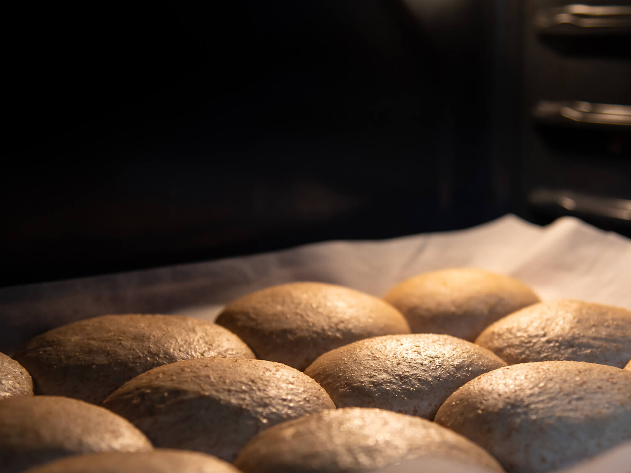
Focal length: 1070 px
Please report the distance between the lens and the round dough ball at (346, 451).
a) 838 mm
b) 388 mm
Answer:
b
